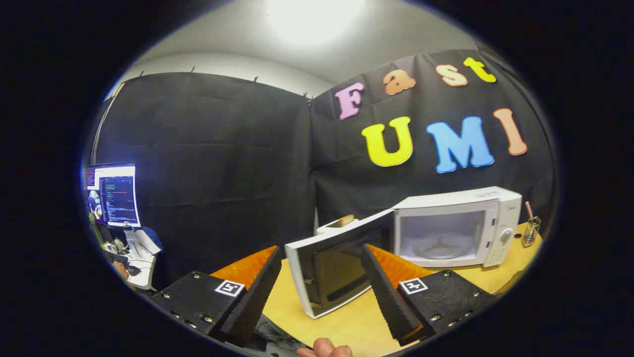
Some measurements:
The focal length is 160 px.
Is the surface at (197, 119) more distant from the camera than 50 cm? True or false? true
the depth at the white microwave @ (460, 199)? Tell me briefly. Seen from the camera, the white microwave @ (460, 199) lies at a depth of 35 cm.
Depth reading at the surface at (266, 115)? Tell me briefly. The distance between the lens and the surface at (266, 115) is 104 cm.
